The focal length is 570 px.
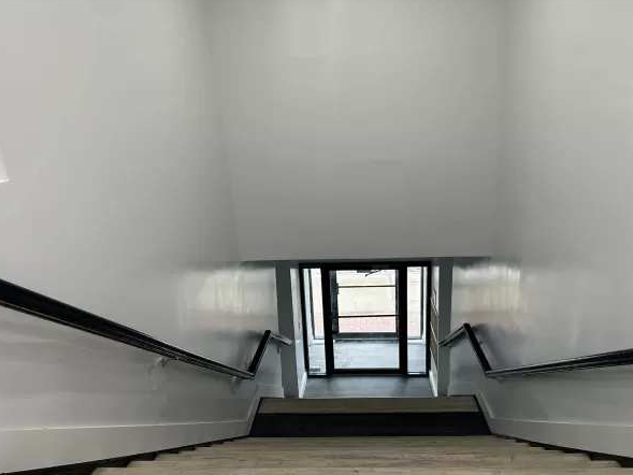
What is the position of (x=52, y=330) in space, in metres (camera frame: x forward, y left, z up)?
(1.77, 0.81, -0.28)

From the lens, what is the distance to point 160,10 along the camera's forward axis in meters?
2.94

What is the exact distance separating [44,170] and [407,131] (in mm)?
2971

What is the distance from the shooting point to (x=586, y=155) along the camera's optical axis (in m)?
2.43

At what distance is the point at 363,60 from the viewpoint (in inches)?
158

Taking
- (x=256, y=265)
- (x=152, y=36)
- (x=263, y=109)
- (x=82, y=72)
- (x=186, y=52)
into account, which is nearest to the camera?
(x=82, y=72)

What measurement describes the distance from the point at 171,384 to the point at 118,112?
1.41 m

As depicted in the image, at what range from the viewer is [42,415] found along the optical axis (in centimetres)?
173

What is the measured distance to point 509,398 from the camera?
13.4 ft

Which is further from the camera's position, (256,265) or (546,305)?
(256,265)

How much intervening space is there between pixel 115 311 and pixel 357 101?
254 cm

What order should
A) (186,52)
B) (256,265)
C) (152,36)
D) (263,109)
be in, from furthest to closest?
(256,265)
(263,109)
(186,52)
(152,36)

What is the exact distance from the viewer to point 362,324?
366 inches

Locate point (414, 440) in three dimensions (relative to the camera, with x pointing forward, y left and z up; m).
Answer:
(3.94, -0.69, -1.42)

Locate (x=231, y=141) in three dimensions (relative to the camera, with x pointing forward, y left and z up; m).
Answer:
(4.36, 0.65, 0.74)

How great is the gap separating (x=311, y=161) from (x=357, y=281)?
15.1ft

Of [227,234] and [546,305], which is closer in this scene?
[546,305]

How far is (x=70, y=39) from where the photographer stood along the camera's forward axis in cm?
195

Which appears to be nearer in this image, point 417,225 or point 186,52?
point 186,52

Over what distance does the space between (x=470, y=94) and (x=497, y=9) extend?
1.94ft

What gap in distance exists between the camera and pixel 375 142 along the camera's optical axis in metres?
4.32

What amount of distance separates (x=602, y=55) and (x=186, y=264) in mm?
2335

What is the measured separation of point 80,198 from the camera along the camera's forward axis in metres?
2.00
